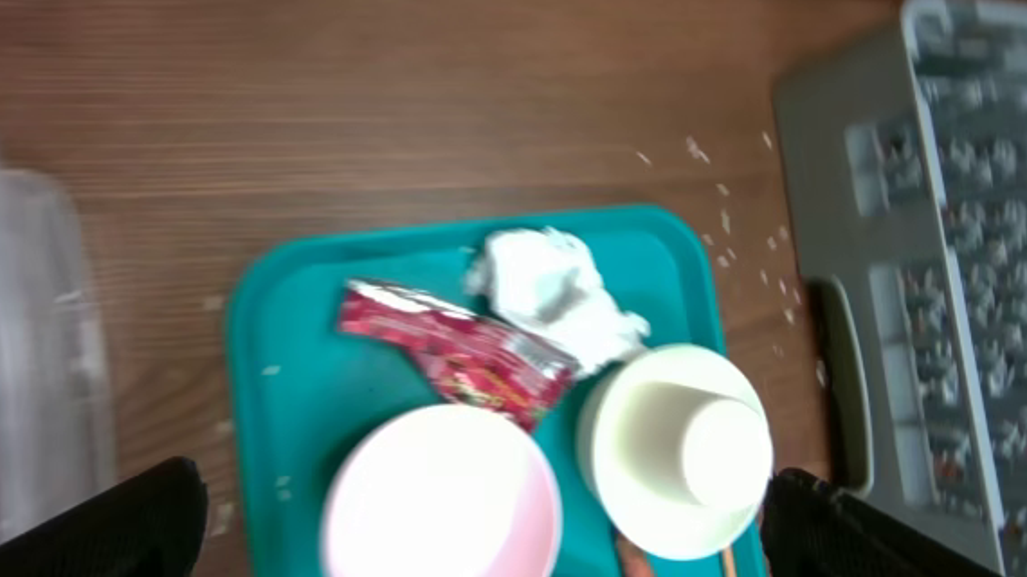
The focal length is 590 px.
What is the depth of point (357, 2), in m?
0.36
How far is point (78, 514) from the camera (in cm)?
7.0
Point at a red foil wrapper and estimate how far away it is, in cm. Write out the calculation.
Position in the image: (490, 365)
Opposite edges: (341, 307), (561, 396)
Span in pixels = √((561 − 341)² + (396 − 307)²) = 237 px
Physical span ≈ 13.2 cm
Distance = focal length × physical span ÷ span in pixels = 590 × 13.2 ÷ 237 = 32.9 cm
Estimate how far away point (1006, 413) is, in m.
0.46
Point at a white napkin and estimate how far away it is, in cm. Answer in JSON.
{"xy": [534, 273], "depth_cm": 34.2}
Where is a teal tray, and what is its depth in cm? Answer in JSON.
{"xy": [323, 381], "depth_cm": 32.7}
